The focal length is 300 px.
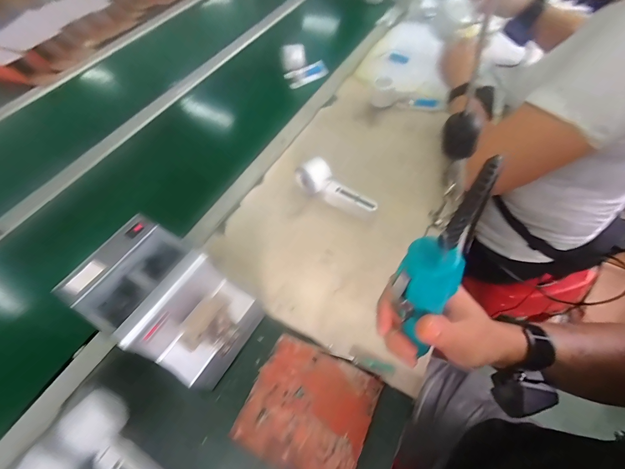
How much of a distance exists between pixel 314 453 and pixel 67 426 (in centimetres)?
27.9

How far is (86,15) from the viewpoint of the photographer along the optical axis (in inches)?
36.09

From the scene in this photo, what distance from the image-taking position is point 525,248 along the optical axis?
0.603m

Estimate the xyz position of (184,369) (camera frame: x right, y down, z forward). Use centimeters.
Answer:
(-14.8, 15.8, 35.1)

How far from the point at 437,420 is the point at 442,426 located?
0.45 inches

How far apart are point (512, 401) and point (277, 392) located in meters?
0.252

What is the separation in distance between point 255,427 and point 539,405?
0.295 metres

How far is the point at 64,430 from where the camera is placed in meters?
0.340

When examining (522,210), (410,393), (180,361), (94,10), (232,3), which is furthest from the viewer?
(232,3)

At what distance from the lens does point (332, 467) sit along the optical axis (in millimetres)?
325

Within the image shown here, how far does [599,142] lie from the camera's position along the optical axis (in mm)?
379

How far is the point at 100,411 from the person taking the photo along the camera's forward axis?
36.6 centimetres

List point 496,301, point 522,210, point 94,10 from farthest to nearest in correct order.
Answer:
point 94,10 > point 496,301 > point 522,210

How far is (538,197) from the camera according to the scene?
20.78 inches

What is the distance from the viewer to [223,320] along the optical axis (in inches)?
14.62

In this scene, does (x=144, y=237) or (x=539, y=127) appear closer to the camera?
(x=144, y=237)

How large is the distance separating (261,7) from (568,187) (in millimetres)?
1398

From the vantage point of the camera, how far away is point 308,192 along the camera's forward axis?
1.867 ft

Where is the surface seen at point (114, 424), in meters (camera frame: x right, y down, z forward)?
(-0.238, 0.228, 0.363)

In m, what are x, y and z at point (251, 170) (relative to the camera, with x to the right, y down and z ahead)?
(-0.117, -0.123, 0.582)

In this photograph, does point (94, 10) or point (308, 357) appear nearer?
point (308, 357)

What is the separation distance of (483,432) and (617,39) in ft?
1.881

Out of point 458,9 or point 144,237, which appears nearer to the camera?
point 144,237
